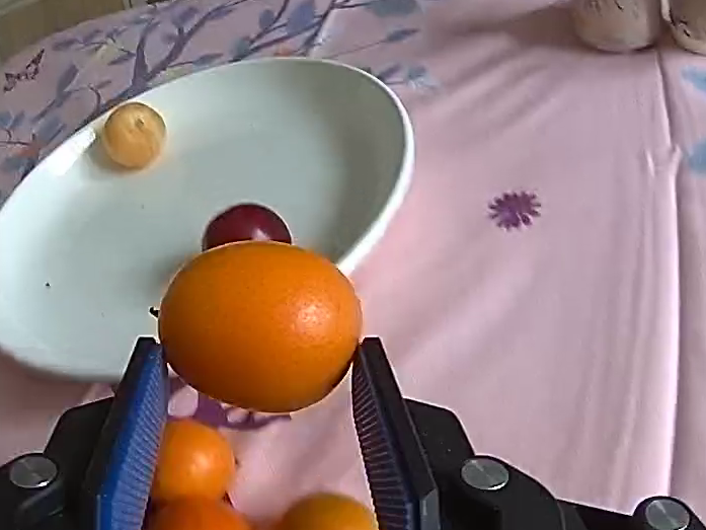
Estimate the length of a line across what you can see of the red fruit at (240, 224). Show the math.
True size: about 3.5 cm
Endpoints: (206, 228), (284, 221)
Apparent size = sqrt((284 - 206)^2 + (228 - 221)^2) = 78 px
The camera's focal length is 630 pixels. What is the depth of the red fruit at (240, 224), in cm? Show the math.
Distance = focal length * true size / apparent size = 630 * 3.5 / 78 = 28.3 cm
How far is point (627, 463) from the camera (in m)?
0.173
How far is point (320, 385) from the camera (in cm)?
11.5
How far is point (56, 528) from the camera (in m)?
0.071
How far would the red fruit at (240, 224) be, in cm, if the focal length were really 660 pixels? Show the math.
Distance = focal length * true size / apparent size = 660 * 3.5 / 78 = 29.6 cm
